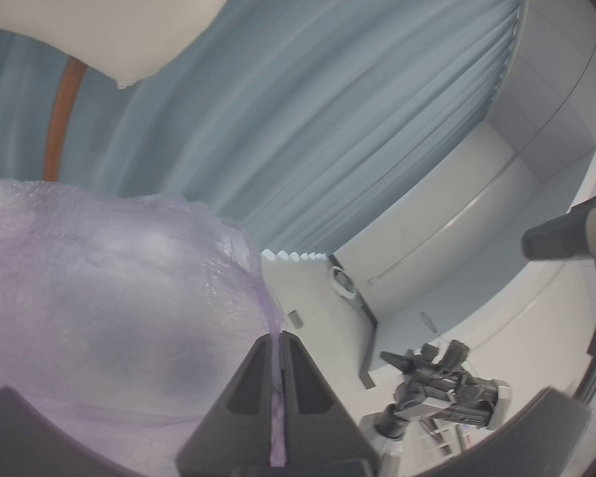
Q: quick check: the spot at (238, 218) or the spot at (123, 177) closer to cam? Tell me briefly.
A: The spot at (123, 177).
Q: Need the camera-distance difference: the spot at (369, 251) minus the spot at (222, 192). Tell me briefly.
A: The spot at (369, 251) sits 1711 mm further back.
Q: Find the distance between the spot at (436, 119) and the spot at (222, 192). Tell me briefly.
A: Looks like 1347 mm.
Q: Is the spot at (300, 201) less than 2100 mm from the camera? Reply YES or NO.
A: YES
